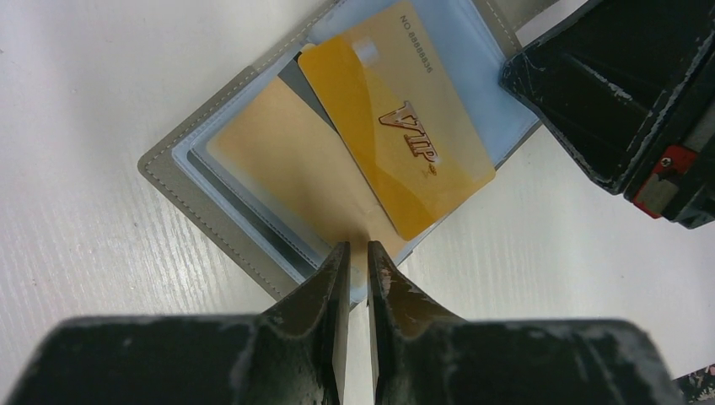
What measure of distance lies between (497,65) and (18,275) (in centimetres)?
21.0

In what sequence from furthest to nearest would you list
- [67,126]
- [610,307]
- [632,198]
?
[610,307] > [67,126] > [632,198]

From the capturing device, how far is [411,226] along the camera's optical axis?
0.156 meters

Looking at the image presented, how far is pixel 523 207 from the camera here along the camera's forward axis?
0.180 meters

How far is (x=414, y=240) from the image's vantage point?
0.528ft

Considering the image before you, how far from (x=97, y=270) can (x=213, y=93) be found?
3.24 inches

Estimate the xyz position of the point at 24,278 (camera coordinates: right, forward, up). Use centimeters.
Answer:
(-12.7, 13.5, -2.8)

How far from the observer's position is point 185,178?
0.451 feet

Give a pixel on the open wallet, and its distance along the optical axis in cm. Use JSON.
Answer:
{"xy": [206, 207], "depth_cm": 14.2}

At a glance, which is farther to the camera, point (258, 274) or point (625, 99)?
point (258, 274)

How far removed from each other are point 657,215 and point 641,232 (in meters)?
0.129

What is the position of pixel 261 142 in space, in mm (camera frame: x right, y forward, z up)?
(-39, 140, 24)

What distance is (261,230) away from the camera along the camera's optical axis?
147 millimetres

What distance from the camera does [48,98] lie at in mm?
131

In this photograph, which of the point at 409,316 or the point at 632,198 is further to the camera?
the point at 632,198

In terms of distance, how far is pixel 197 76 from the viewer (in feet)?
0.463

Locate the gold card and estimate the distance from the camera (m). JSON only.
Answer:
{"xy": [396, 143], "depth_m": 0.150}

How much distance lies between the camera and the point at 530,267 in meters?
0.184

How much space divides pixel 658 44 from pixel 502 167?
0.082 metres
